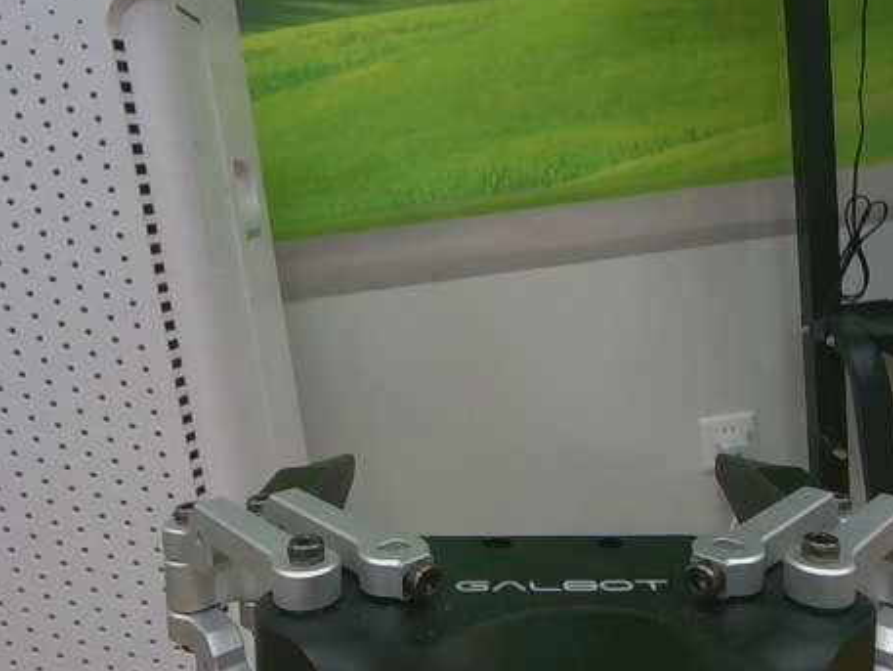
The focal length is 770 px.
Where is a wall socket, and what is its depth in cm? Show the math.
Position in the image: (725, 433)
Opposite edges: (701, 444), (754, 438)
Size in pixels = sqrt((754 - 701)**2 + (444 - 438)**2) = 53 px
Actual size ~ 8.0 cm
Depth = focal length * actual size / size in pixels = 770 * 8.0 / 53 = 116.2 cm
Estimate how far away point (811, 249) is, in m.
0.993
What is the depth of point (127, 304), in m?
0.537
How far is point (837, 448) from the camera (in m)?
1.027
